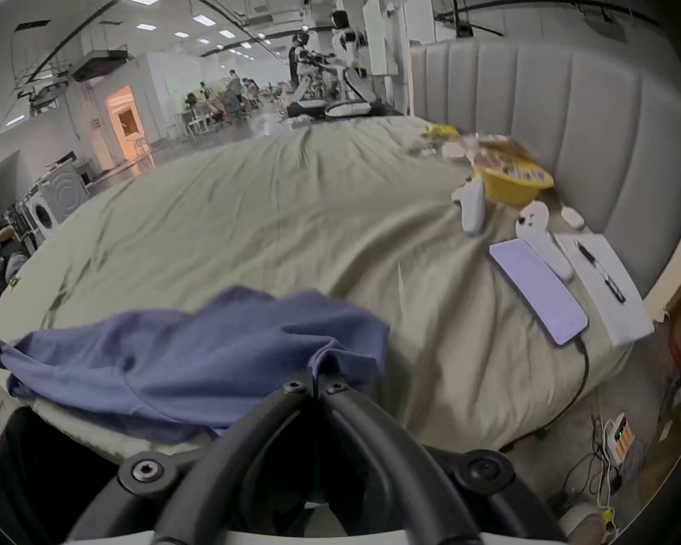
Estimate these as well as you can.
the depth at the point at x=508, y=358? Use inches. About 7.5 in.
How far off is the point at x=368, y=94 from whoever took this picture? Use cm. About 234.8 cm.
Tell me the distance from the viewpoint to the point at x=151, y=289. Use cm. About 28.4 cm.
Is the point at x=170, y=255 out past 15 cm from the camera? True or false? True.
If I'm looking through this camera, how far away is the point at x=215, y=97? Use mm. About 4574 mm.
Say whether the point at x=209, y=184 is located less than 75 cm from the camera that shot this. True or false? True.
